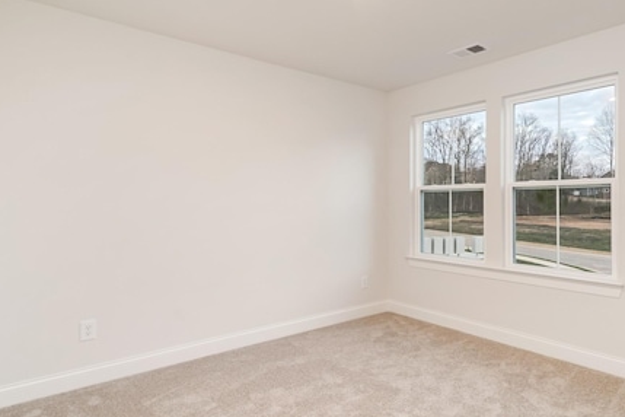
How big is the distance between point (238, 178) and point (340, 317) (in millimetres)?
1706

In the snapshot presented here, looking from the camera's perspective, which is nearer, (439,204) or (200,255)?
(200,255)

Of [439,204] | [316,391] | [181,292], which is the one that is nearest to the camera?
[316,391]

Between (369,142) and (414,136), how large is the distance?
1.59 feet

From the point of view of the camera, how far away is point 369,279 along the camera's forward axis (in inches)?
173

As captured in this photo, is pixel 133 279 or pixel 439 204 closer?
pixel 133 279

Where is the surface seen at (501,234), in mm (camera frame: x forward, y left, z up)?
(3393, -1636, -219)

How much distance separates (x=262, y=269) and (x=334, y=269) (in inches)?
31.1

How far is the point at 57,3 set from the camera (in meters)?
2.74

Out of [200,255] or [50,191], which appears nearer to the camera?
[50,191]

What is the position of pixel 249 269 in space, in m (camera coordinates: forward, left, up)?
(3.59, 0.51, -0.51)

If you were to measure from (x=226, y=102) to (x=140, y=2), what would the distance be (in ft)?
3.19

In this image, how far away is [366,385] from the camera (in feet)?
8.85

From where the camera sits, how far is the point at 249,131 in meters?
3.59

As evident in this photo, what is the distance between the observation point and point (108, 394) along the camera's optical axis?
2.75 metres

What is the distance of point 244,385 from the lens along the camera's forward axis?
2.78m

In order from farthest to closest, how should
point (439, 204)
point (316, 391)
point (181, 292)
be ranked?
point (439, 204)
point (181, 292)
point (316, 391)

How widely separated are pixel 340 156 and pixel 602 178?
230 cm

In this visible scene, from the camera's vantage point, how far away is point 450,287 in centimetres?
384

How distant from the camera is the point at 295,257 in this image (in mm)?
3850

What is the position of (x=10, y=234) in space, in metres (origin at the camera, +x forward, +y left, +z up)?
(2.70, 1.77, -0.15)

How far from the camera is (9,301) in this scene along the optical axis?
8.84ft

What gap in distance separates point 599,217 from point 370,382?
2023 millimetres
